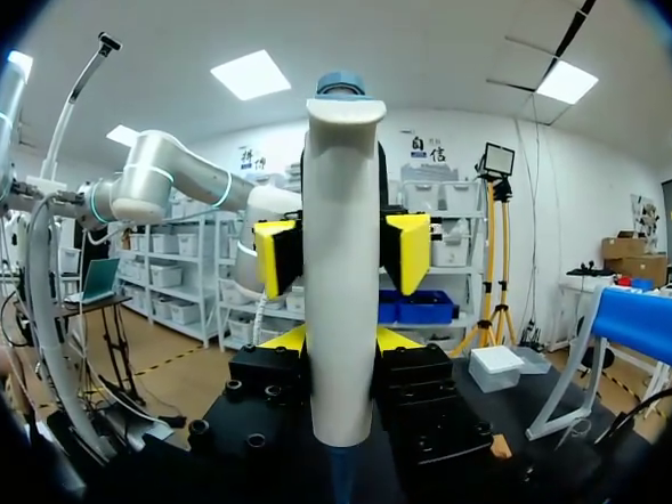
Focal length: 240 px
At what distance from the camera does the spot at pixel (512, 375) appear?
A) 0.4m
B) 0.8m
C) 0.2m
A
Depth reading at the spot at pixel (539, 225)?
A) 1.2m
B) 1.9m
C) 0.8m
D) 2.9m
B
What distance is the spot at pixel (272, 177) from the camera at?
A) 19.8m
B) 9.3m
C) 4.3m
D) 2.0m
D
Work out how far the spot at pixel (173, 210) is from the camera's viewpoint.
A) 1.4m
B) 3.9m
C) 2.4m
C
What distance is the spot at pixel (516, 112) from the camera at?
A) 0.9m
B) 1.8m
B
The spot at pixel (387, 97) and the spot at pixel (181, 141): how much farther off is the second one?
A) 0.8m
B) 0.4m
A
